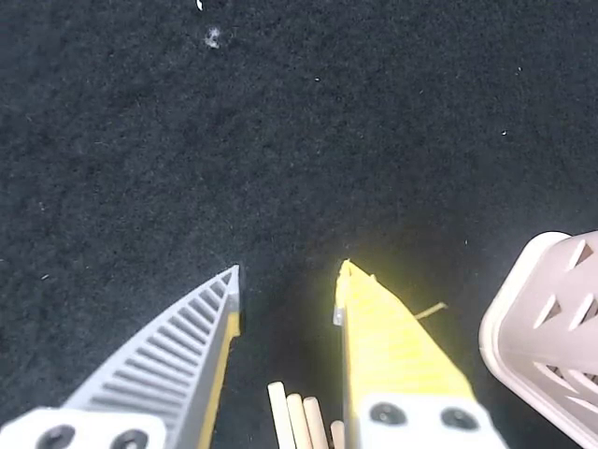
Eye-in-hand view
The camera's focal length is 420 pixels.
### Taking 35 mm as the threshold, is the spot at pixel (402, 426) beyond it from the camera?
Yes.

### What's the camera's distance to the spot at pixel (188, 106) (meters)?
0.180 m.

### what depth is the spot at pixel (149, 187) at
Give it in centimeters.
17.1 cm.

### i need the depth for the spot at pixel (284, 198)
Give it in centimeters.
17.7 cm.

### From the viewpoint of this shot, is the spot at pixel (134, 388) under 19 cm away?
Yes.

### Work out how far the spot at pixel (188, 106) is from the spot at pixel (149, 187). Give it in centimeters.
3.9 cm.

